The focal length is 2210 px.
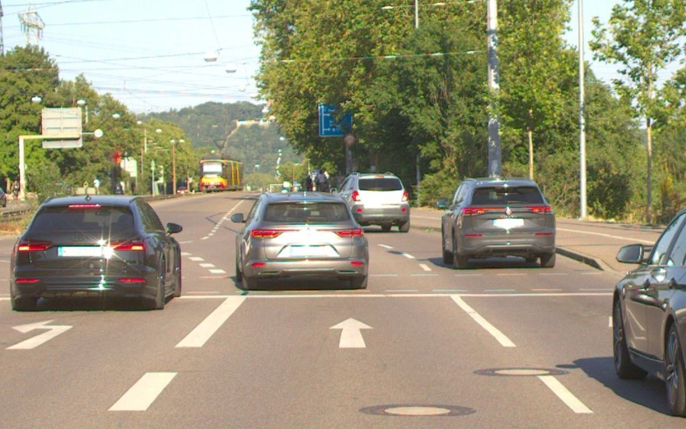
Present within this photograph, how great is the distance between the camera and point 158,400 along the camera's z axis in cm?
1576

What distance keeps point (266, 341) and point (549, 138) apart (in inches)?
2104

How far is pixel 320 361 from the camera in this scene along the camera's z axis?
63.0 feet

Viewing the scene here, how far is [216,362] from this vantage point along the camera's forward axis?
1914 cm

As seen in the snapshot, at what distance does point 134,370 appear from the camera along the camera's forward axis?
18.4 metres

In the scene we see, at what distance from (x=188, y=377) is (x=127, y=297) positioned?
9.49 meters

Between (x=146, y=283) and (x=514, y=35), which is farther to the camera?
(x=514, y=35)

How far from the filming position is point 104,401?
15794mm

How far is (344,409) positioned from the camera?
15.1 meters

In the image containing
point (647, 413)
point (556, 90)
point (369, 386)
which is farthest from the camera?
point (556, 90)

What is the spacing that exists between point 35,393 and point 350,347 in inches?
205

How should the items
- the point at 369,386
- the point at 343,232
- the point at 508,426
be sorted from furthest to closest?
the point at 343,232
the point at 369,386
the point at 508,426

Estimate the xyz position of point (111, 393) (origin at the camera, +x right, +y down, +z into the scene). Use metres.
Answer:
(-1.71, 1.31, 16.37)

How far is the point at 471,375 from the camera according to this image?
1784 cm

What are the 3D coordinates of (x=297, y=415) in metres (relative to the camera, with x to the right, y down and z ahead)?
(-0.31, 1.34, 14.85)

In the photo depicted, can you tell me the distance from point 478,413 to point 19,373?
4698 millimetres

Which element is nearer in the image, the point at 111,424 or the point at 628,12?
the point at 111,424

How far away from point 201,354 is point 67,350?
1482 millimetres

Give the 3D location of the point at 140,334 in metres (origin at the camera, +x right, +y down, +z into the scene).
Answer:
(-2.12, 1.25, 23.20)

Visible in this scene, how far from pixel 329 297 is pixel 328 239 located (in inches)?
36.6

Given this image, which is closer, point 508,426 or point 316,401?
point 508,426

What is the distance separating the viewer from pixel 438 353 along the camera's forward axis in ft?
66.1

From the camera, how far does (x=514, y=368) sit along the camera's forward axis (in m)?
18.4
